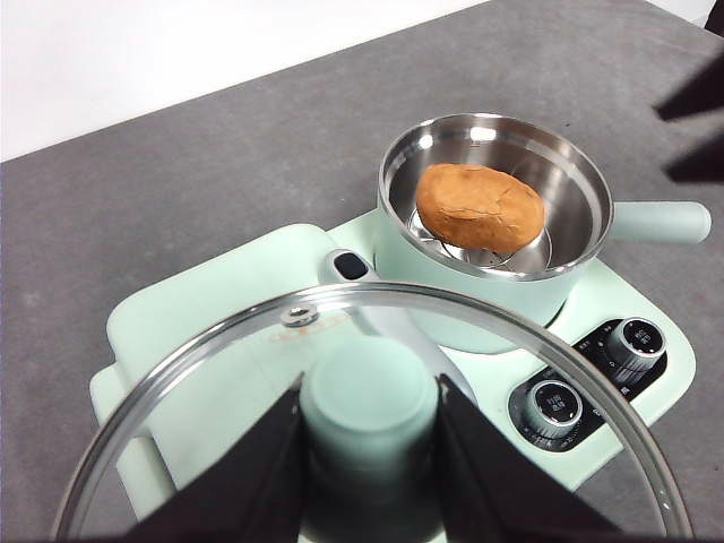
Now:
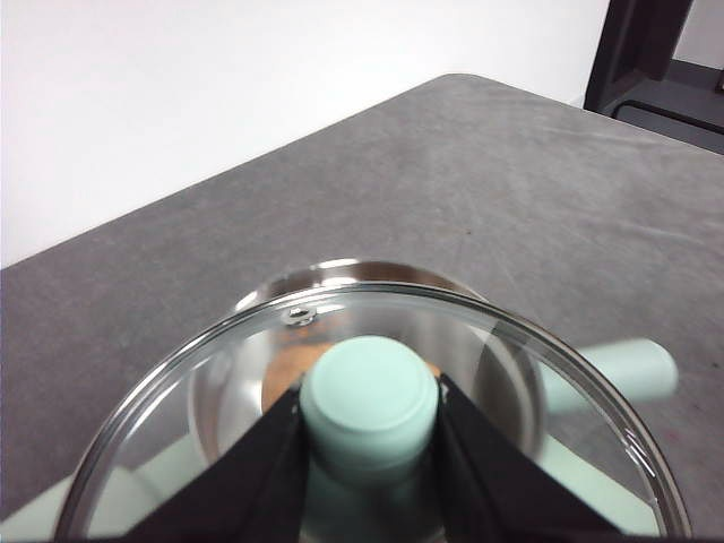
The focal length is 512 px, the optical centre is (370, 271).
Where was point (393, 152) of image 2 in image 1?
[509, 44]
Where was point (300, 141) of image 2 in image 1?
[426, 24]
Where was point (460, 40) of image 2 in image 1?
out of view
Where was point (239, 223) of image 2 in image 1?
[371, 89]
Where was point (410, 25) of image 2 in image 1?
out of view
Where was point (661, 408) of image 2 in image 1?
[696, 278]
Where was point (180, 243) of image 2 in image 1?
[324, 99]
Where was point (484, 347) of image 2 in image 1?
[582, 162]
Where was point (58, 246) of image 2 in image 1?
[229, 87]
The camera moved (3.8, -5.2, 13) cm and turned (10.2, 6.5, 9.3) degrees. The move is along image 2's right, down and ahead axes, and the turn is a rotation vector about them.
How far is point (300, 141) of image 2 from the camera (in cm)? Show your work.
In image 1: (426, 24)
Lens distortion: small
Without the rotation = (426, 24) rotated by (-10.2, -6.5, -9.3) degrees = (335, 128)
Disparity in x = 335 - 300 = 35 px
Pixels from centre = 335 - 370 = -35 px
Depth = (focal length · move right - pixels from centre · move ahead) / disparity = (512 · 3.8 - (-35) · 13) / 35 = (1945.6 - (-455)) / 35 = 2400.6 / 35 = 68.6 cm
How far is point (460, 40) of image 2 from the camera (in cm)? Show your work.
In image 1: out of view, so can't triangulate
Depth ≈ 86.6 cm
